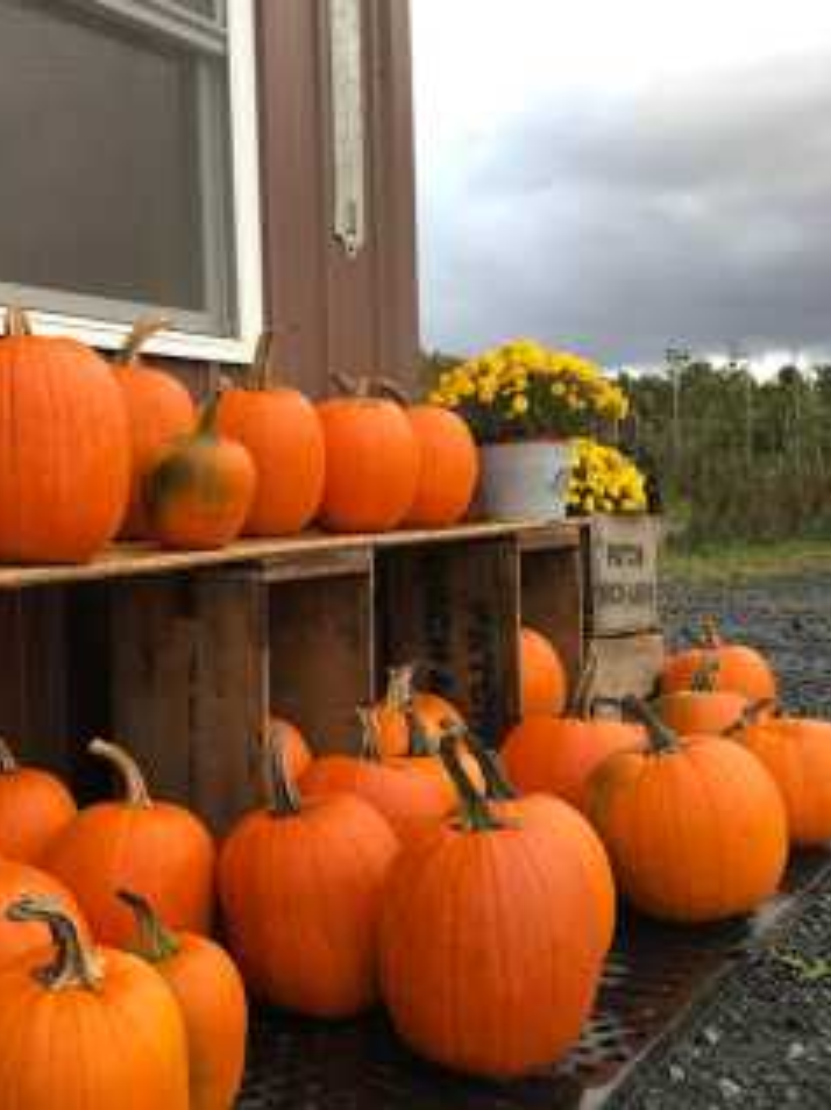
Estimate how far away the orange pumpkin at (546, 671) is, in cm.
362.5
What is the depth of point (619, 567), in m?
4.098
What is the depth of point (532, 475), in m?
3.586
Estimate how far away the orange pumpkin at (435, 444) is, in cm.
326.8
